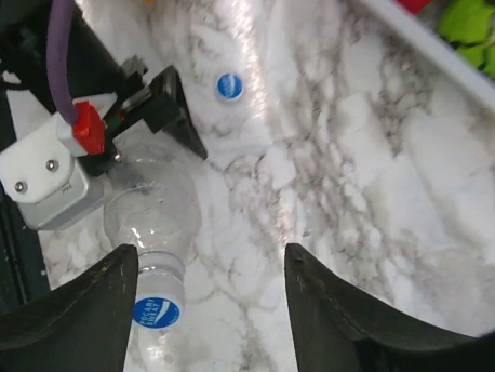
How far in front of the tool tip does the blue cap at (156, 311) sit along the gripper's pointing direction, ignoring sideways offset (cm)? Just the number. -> 1.3
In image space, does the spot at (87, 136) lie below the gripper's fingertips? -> no
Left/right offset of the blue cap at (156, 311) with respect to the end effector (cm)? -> left 3.0
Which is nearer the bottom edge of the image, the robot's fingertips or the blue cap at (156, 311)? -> the blue cap at (156, 311)
